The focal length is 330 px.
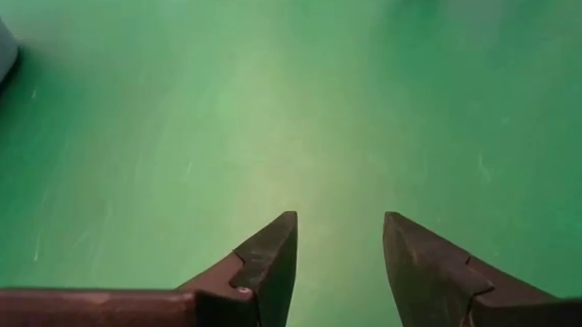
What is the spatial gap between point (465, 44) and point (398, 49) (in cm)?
5.8

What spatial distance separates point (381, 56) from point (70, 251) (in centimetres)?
27.4

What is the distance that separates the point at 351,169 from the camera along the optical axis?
0.232 meters

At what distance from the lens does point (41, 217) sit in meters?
0.232

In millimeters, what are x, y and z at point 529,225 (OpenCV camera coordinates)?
(152, 39, 203)

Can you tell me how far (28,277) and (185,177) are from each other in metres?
0.112

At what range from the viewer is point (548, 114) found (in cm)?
24.3

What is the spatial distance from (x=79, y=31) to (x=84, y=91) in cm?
8.3

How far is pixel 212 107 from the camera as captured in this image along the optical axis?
10.61 inches

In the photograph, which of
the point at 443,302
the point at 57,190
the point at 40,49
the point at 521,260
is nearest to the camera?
the point at 443,302

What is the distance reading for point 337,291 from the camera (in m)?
0.192

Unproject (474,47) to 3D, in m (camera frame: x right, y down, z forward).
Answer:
(0.159, -0.100, 0.283)

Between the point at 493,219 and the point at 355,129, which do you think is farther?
the point at 355,129

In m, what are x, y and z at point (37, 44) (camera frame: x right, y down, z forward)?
(-0.238, -0.112, 0.324)

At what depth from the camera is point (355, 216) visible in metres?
0.215

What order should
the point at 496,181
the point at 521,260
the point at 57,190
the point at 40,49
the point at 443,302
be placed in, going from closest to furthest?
the point at 443,302
the point at 521,260
the point at 496,181
the point at 57,190
the point at 40,49

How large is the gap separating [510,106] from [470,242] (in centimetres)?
12.0

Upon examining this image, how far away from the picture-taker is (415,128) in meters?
0.245

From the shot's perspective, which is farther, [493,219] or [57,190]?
[57,190]

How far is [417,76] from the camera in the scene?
27.1cm

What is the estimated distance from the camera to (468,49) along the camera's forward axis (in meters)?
0.282

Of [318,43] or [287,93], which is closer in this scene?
[287,93]

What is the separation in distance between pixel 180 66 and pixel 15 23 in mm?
189
